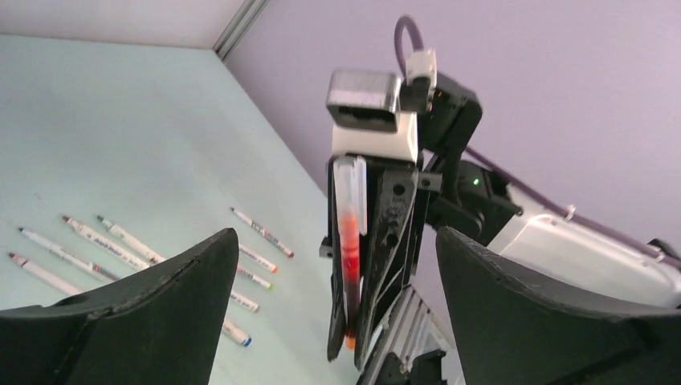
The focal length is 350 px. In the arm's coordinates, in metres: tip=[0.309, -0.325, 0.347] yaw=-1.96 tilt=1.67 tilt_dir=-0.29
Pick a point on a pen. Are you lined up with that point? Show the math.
Pen: pixel (91, 268)
Spot straight below the gripper: below the picture
Error right in the picture: about -0.067 m
Error up in the picture: about 0.122 m
Picture right, in the arm's axes = (cos(yaw), sin(yaw)) = (cos(-1.96), sin(-1.96)) = (-0.379, -0.925)
Picture up, in the arm's axes = (-sin(yaw), cos(yaw)) = (0.925, -0.379)
Move = error right * picture right + error up * picture up = -0.067 * (-0.379, -0.925) + 0.122 * (0.925, -0.379) = (0.138, 0.016) m
Target = tip + move = (0.309, -0.325) + (0.138, 0.016) = (0.447, -0.309) m
Length of the move = sqrt(0.138^2 + 0.016^2) = 0.139 m
Lined up (within 0.02 m)? 0.139 >= 0.02, so no
